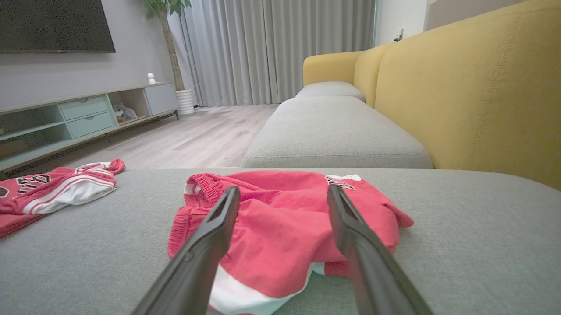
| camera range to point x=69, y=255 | 0.8 ft. |
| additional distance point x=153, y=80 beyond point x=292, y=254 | 8.5 ft. |
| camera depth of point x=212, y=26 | 11.0 ft. |
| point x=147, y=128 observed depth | 8.7 ft. |
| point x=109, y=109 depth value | 6.6 ft. |
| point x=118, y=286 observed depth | 0.7 ft. |
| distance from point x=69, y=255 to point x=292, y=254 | 0.9 ft. |
